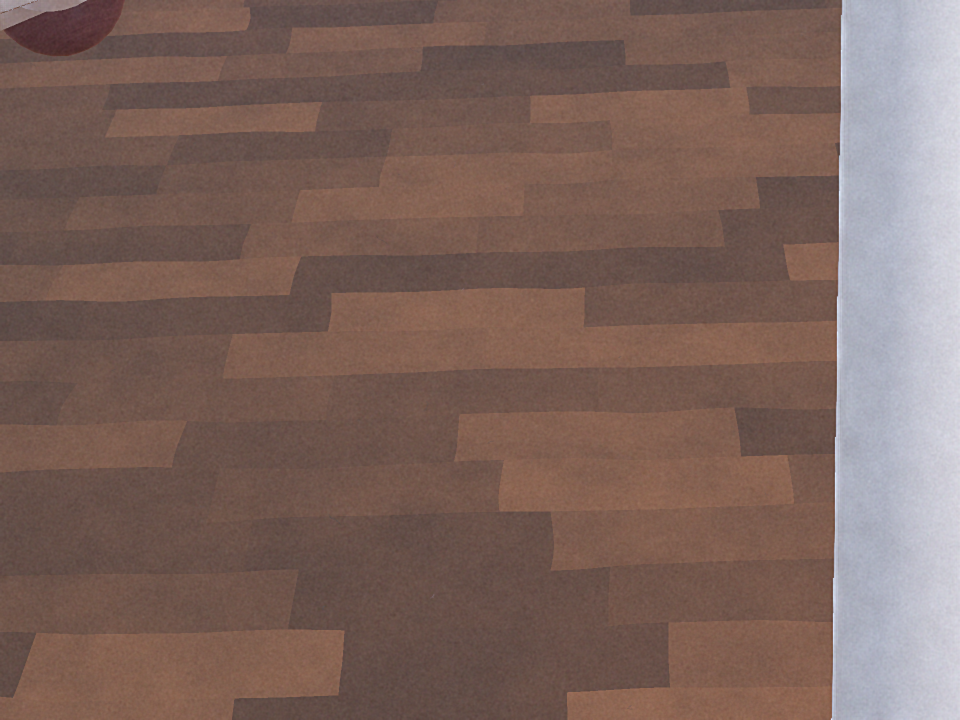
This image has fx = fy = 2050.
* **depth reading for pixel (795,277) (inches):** 57.6
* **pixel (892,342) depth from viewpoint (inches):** 24.0
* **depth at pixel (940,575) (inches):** 25.3
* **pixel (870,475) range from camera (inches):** 25.2
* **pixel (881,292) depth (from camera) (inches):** 23.8
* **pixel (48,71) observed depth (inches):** 72.6
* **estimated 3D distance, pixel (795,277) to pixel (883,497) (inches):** 32.9
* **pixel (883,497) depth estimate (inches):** 25.2
